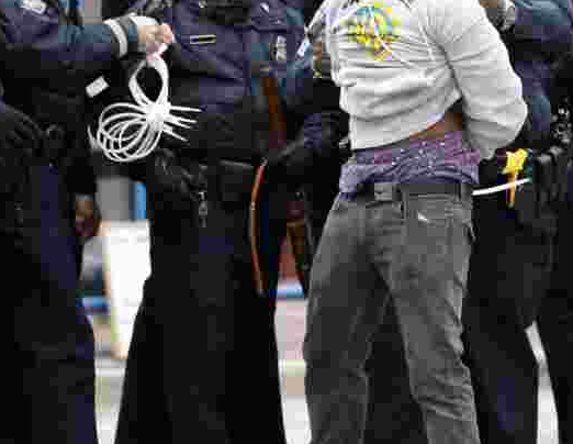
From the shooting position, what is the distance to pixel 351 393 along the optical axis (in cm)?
1348

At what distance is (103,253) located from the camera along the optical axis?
2148 centimetres

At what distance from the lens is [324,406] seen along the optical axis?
44.3ft

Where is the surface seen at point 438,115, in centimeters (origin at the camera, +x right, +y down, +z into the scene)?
(40, -28, 1301)

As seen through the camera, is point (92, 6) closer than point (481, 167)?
No

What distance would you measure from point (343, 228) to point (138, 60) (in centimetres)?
159

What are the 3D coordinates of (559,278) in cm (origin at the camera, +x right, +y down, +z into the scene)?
(84, 17, 1525)

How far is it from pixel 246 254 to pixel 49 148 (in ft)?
2.95

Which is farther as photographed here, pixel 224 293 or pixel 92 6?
pixel 92 6

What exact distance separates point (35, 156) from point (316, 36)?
915 mm

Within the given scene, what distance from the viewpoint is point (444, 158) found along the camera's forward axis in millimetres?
13028

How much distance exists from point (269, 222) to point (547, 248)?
3.22ft

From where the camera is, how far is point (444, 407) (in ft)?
42.7

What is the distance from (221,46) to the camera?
48.3 ft

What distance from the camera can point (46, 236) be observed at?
14.1 metres

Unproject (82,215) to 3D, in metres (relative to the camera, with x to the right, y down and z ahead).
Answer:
(-0.62, -0.02, 15.07)

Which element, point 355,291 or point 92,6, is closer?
point 355,291

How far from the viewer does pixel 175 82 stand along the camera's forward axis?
14768mm

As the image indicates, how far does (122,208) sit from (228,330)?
8.06 meters

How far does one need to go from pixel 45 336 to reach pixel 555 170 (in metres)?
1.55

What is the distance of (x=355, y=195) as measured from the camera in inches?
523
